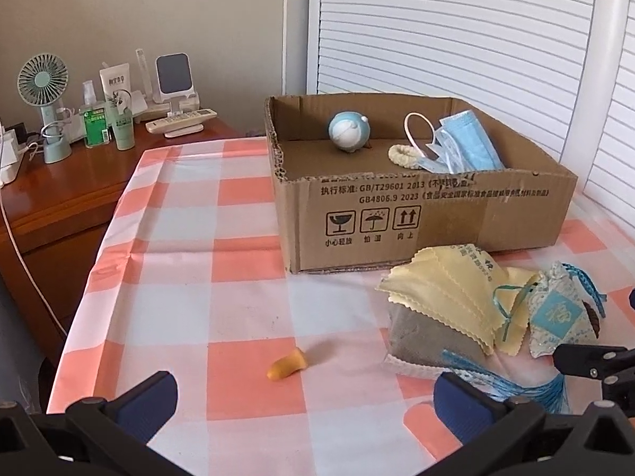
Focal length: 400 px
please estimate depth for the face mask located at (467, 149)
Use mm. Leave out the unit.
331

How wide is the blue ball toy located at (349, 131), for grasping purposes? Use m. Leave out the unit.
0.046

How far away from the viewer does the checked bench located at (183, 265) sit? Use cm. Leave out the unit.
29.0

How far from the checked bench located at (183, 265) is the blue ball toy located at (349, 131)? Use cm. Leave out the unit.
23.3

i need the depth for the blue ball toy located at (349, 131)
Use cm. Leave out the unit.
40.4

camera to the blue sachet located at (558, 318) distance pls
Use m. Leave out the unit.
0.219

